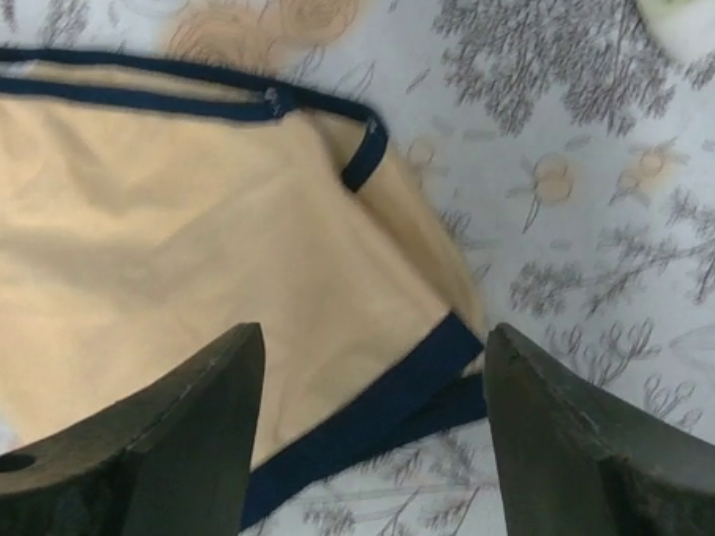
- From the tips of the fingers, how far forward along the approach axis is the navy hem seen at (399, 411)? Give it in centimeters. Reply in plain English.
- 1.6 cm from the fingertips.
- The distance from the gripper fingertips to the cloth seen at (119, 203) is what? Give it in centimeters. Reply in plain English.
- The cloth seen at (119, 203) is 12.8 cm away.
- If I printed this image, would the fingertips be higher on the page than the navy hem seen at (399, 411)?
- Yes.
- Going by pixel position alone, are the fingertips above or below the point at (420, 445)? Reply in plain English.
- The fingertips appear above the point at (420, 445) in the image.
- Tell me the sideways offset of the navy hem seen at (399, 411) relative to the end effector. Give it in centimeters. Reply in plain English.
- For the navy hem seen at (399, 411): 0.8 cm right.
